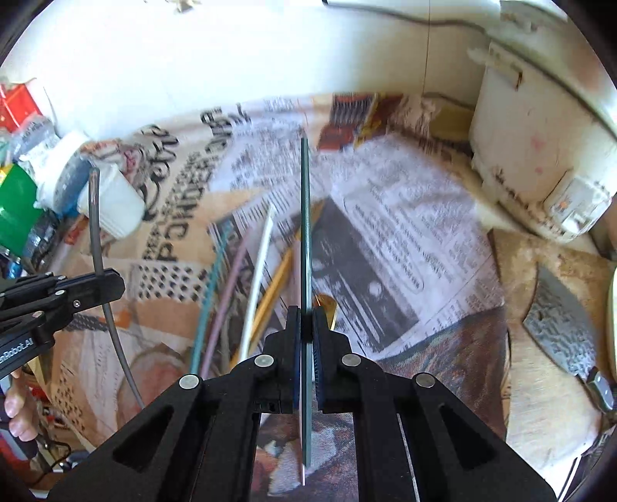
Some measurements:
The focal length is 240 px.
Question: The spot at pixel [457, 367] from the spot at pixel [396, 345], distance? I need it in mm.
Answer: 66 mm

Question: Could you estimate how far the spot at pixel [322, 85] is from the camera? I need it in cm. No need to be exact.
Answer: Depth: 31 cm.

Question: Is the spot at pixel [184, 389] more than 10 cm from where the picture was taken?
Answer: No

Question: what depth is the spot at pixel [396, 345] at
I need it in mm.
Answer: The camera is 188 mm from the spot at pixel [396, 345].

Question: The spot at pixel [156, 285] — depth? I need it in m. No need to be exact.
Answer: Close to 0.25 m.

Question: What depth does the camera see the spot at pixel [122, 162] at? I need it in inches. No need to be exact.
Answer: Close to 16 in.

